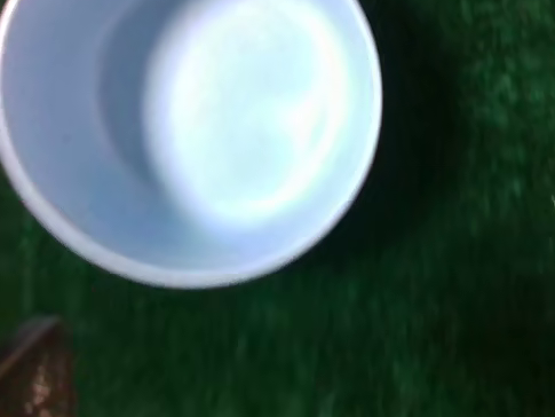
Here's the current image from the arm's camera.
**Question:** how far the spot at pixel column 374, row 6 from the bowl at pixel column 187, row 92
**Answer:** 3.0 inches

**Question:** How distant is the spot at pixel column 239, row 256 from the spot at pixel column 187, row 225?
**Answer:** 1.4 inches

**Question:** Let me know whether the bowl at pixel column 187, row 92 is farther from the camera than 20 inches. Reply YES or NO.
**Answer:** NO

**Question:** How far is the spot at pixel column 488, row 261 from where the picture was taken?
**Answer:** 10.6 inches

**Question:** Can you measure the spot at pixel column 488, row 261 to the spot at pixel column 542, row 203?
**Answer:** 1.2 inches

**Question:** Work out which of the spot at pixel column 187, row 225 and the spot at pixel column 71, row 22 is closer to the camera.
**Answer:** The spot at pixel column 71, row 22

**Question:** Say the depth of the spot at pixel column 239, row 256.
**Answer:** 9.3 inches

